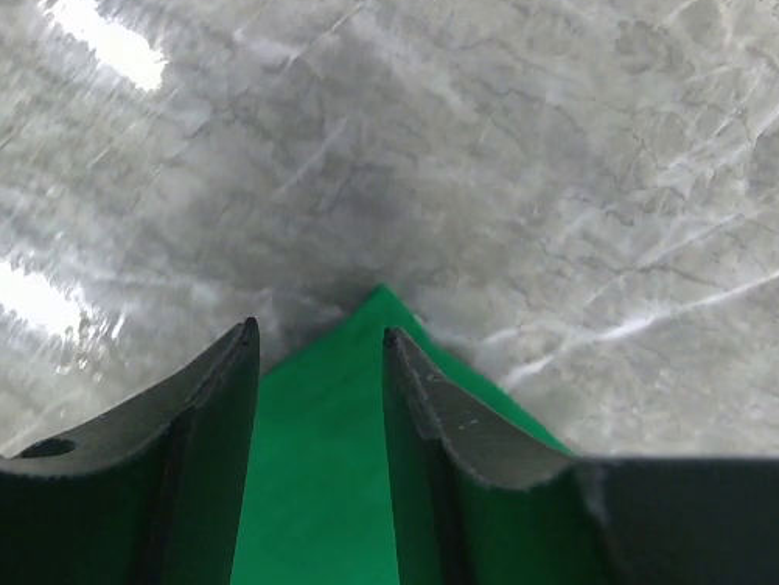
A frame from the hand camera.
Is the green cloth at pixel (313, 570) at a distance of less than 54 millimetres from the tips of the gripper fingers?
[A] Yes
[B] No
[B]
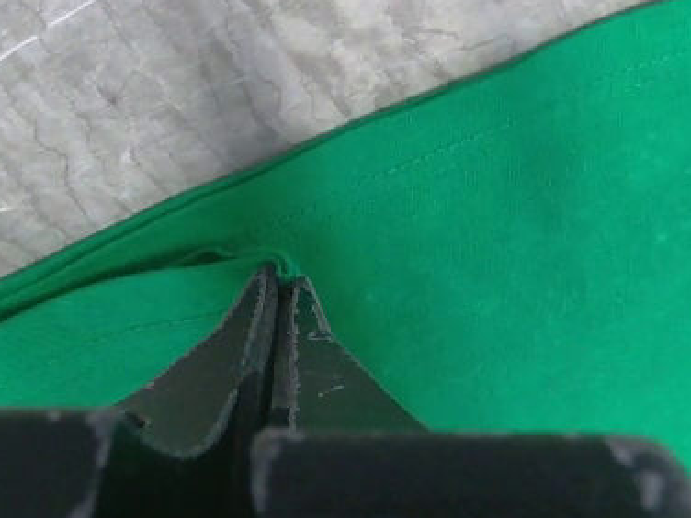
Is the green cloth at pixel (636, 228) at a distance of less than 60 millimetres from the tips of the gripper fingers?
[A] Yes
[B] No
[B]
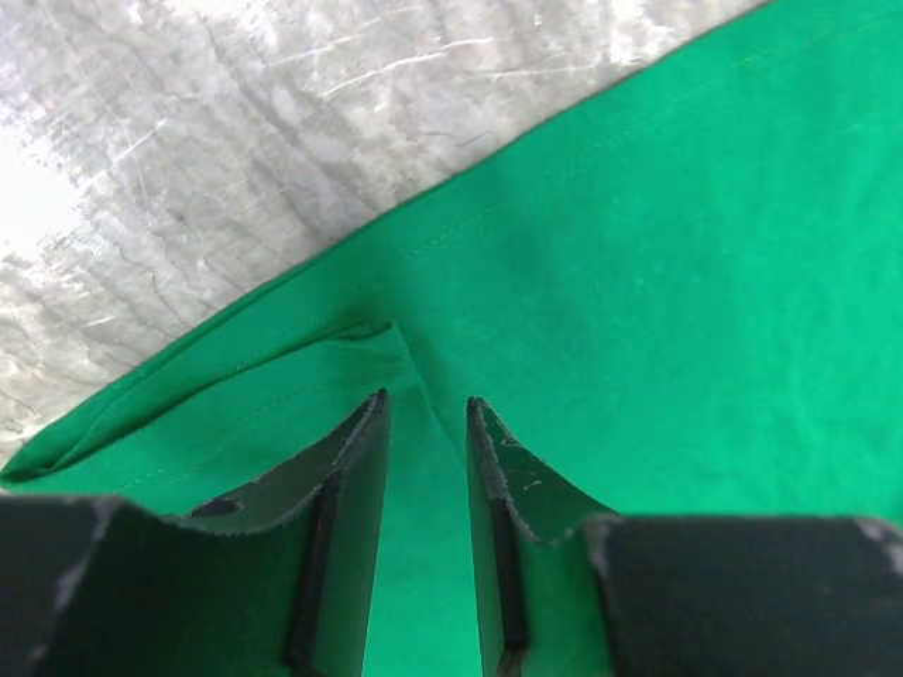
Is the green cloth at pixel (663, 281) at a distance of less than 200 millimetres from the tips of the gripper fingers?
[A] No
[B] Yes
[B]
